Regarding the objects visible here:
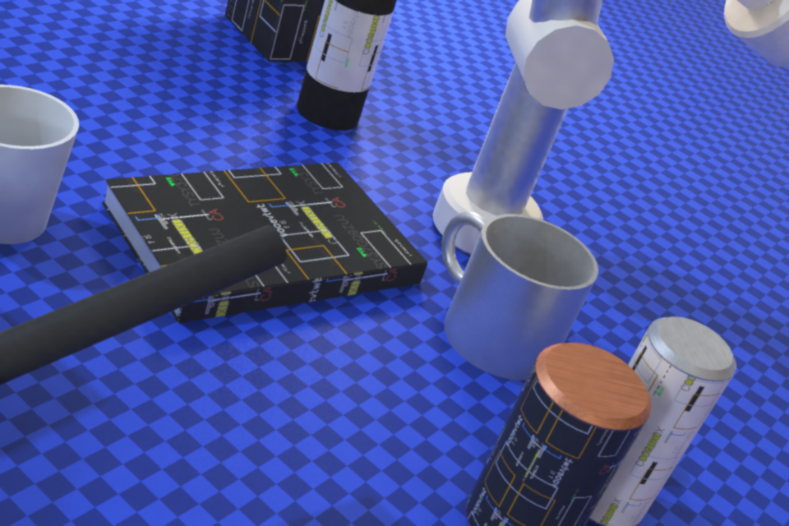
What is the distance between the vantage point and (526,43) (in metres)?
0.771

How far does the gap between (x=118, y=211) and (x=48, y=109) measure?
0.283 ft

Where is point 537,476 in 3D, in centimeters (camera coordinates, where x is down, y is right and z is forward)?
(11.4, 7.7, 56.7)

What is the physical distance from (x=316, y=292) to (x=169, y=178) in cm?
14.4

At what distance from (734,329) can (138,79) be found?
55.7cm

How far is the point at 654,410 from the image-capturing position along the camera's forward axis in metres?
0.599

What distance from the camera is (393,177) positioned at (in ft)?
3.046

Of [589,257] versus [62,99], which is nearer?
[589,257]

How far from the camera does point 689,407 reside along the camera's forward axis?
59.3 centimetres

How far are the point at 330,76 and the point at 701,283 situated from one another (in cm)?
37.5

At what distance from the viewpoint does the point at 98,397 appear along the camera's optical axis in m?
0.617

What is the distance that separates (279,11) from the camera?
1.011 m

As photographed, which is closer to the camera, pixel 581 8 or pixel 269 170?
pixel 581 8

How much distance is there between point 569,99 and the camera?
78.6 cm

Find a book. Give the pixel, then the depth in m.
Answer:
[286,199], 0.810 m

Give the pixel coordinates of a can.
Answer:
(680, 408)

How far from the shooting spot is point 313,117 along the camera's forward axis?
3.154ft

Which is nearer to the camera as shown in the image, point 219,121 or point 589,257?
point 589,257

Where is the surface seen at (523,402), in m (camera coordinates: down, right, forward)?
(0.075, 0.069, 0.570)
